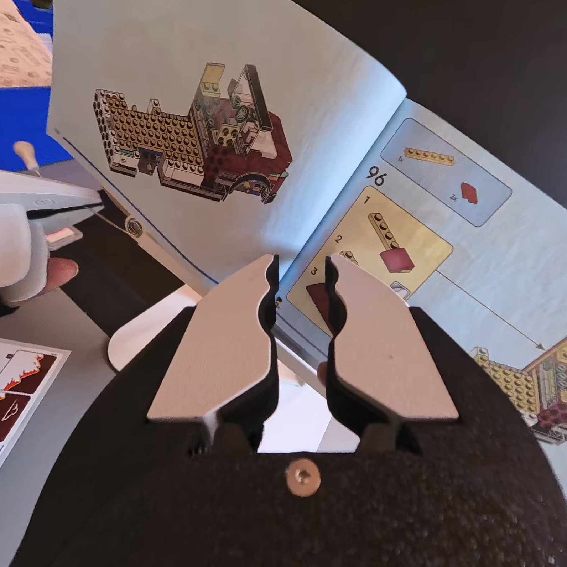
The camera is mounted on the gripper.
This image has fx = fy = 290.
Report the depth value at the spot at (424, 36). In centimetres, please. Format: JSON
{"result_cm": 10.5}
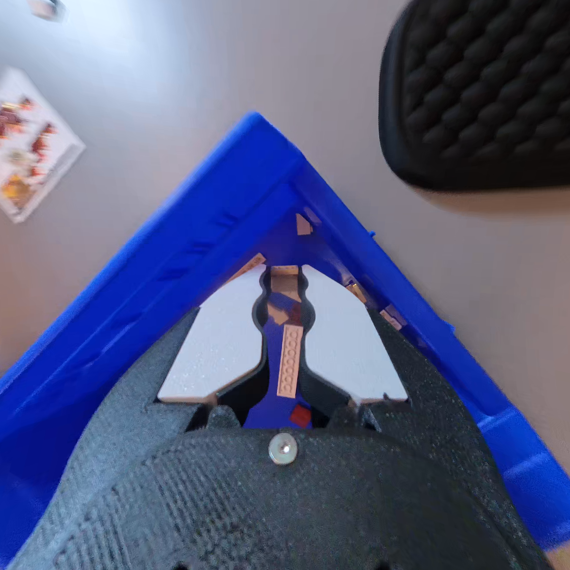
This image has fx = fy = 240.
Report the depth value at the blue bin at pixel (185, 246). In centimetres, please. Format: JSON
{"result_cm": 12.6}
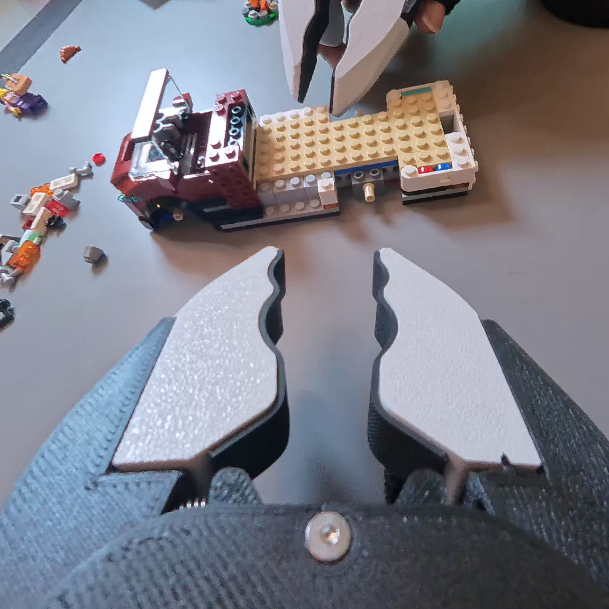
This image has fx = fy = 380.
Report the depth value at the brick truck at pixel (295, 155). In centimetres, please. Format: JSON
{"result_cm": 19.1}
